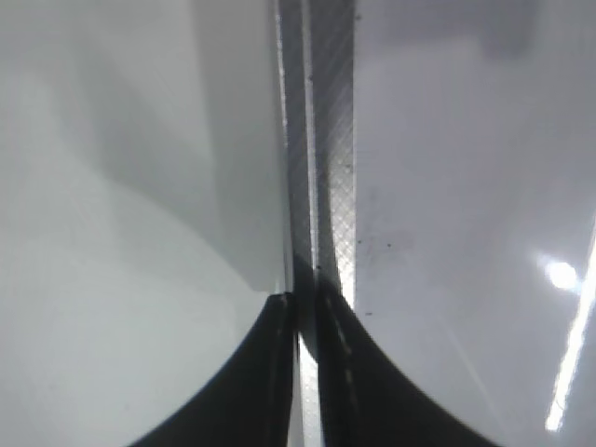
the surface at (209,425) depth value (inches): 2.6
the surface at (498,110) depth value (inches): 4.9
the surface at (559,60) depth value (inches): 4.8
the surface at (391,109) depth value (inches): 4.8
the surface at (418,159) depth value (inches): 5.0
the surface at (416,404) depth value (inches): 2.8
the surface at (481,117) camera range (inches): 4.9
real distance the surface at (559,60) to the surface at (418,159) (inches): 1.7
